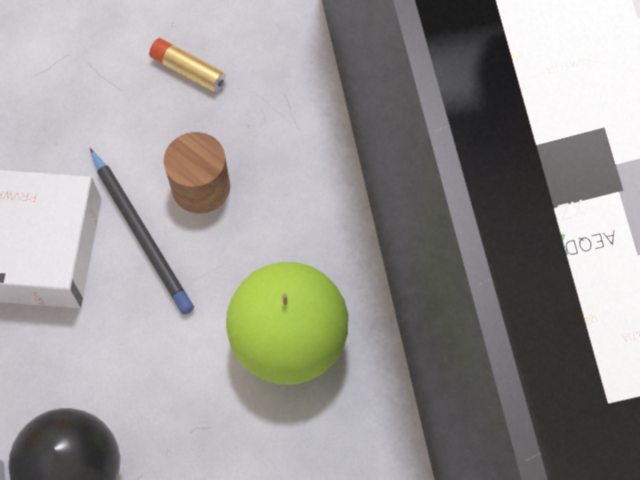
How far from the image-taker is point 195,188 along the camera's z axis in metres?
0.63

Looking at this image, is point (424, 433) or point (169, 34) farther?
point (169, 34)

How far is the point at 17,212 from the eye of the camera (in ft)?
2.06

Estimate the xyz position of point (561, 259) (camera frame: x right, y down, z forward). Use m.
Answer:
(0.141, 0.011, 0.642)

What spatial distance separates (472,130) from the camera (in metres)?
0.68

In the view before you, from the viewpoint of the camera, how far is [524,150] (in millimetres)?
672

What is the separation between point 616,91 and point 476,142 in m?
0.20

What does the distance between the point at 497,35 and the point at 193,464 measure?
0.33 meters

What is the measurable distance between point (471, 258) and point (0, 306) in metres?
0.34

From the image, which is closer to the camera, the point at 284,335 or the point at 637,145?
the point at 637,145

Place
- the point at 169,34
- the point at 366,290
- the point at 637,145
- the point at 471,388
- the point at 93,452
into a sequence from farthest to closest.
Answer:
the point at 169,34, the point at 366,290, the point at 93,452, the point at 637,145, the point at 471,388

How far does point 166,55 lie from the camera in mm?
691

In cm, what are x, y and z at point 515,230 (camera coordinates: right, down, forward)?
(11.6, -0.6, 65.0)

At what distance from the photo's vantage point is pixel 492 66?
27.45 inches

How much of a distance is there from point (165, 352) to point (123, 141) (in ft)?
0.46

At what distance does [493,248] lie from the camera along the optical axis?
25.42 inches

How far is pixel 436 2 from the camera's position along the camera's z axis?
718 millimetres

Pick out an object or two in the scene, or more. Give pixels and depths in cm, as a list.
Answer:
- ball (65, 448): 54.5 cm
- pen (143, 236): 64.5 cm
